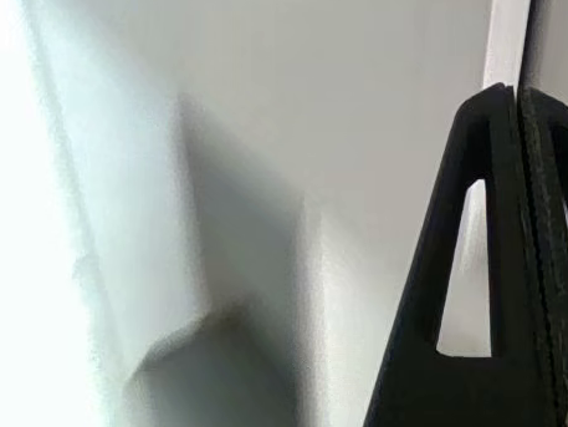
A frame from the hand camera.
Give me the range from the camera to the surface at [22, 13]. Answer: 73.7 cm.
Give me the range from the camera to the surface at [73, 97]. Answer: 77.9 cm.
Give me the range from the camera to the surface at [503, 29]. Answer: 20.2 cm.
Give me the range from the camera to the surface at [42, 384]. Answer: 97.8 cm.
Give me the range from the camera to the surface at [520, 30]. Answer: 19.9 cm.
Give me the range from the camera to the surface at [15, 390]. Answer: 96.5 cm.
